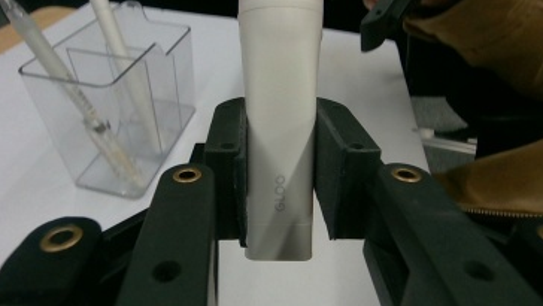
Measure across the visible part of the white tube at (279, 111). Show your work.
Real span: about 1.8 cm
Opposite edges: (246, 111), (315, 111)
Span in pixels = 315 - 246 = 69 px
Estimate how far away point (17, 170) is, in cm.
26.7
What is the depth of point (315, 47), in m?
0.084
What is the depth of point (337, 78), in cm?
40.0
